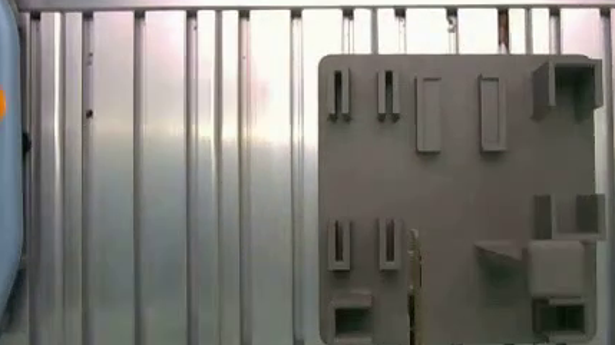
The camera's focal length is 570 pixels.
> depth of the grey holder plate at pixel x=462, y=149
It's about 42.5 centimetres away.
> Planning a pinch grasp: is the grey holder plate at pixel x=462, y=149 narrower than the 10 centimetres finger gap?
No.
